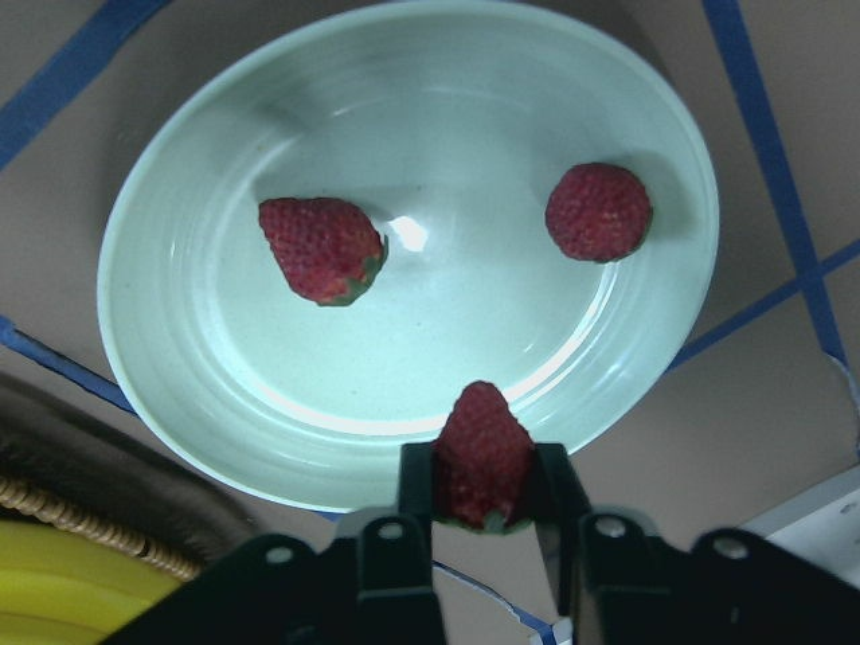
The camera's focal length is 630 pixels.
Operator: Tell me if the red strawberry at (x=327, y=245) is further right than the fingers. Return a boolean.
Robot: false
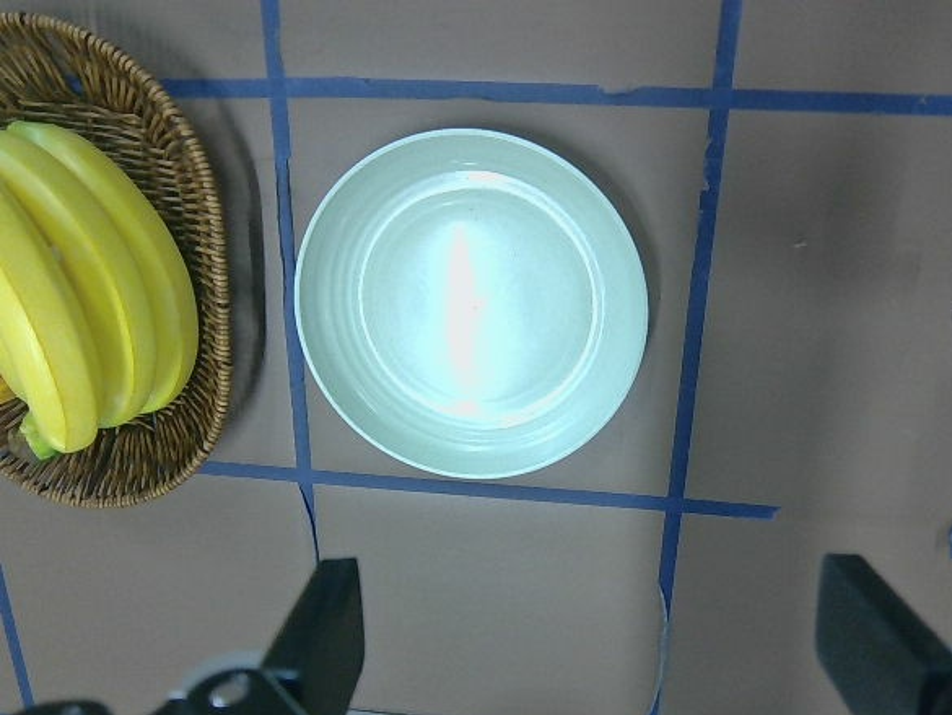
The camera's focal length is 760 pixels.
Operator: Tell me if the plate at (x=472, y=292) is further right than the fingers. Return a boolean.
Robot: false
